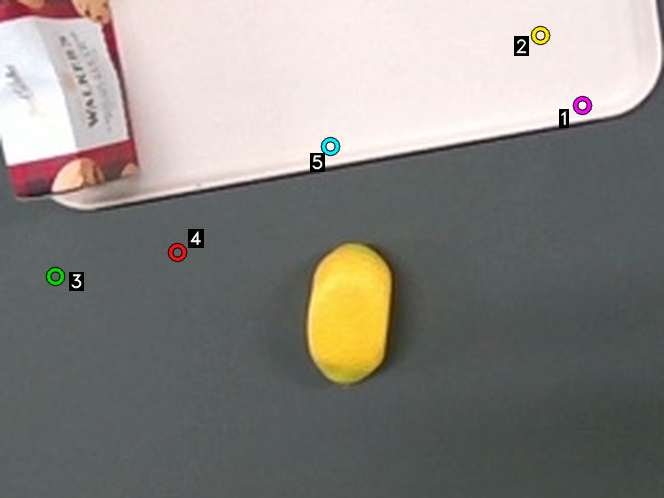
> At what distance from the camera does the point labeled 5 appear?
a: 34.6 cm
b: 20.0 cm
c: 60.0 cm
c
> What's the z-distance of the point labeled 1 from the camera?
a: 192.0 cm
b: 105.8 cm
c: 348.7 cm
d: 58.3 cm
d
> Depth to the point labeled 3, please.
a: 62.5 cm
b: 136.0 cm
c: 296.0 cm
a
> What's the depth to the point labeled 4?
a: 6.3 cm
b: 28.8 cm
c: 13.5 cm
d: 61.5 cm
d
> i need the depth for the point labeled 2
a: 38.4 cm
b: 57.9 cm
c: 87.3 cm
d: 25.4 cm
b
